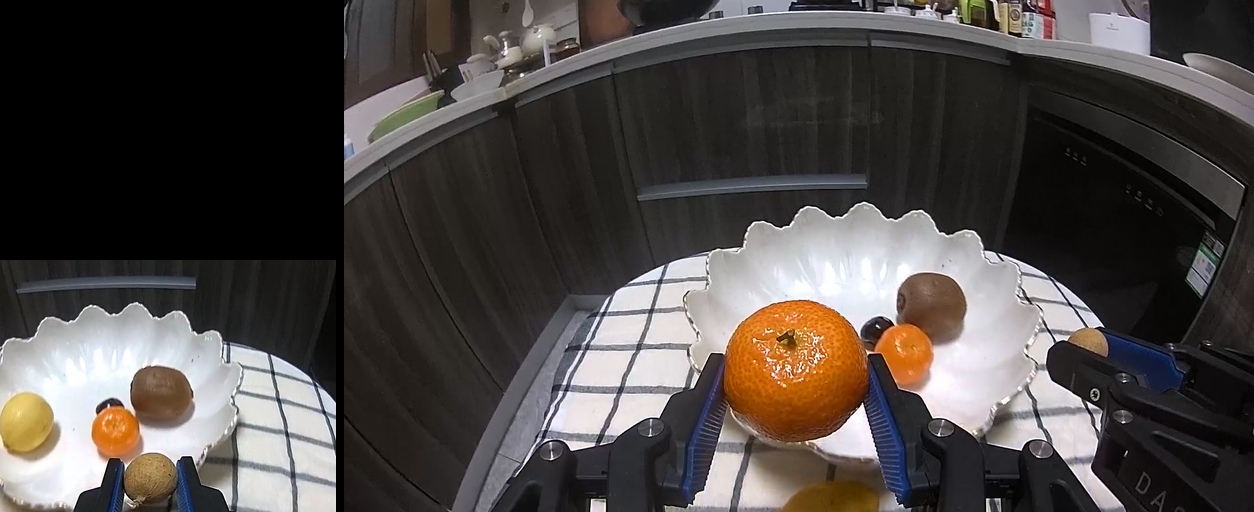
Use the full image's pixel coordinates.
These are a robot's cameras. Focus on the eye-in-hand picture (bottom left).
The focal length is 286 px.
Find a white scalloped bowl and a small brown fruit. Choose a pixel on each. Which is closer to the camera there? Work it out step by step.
White scalloped bowl: pixel (34, 360), depth ≈ 35.0 cm
Small brown fruit: pixel (150, 479), depth ≈ 10.6 cm
Compare the depths: 10.6 < 35.0
Closer: small brown fruit
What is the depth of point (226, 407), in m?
0.253
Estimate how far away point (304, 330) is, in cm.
80.3
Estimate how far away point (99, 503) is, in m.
0.084
